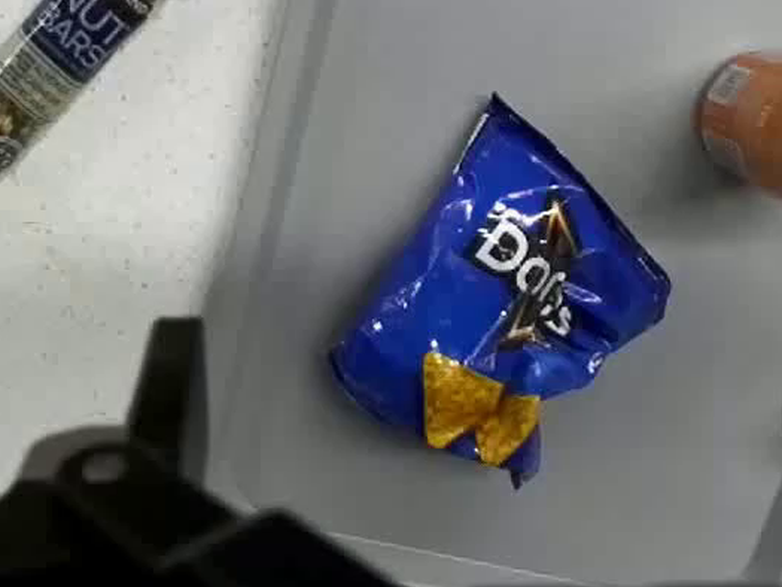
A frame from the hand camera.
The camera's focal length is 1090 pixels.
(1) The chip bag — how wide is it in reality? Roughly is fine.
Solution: ~0.10 m.
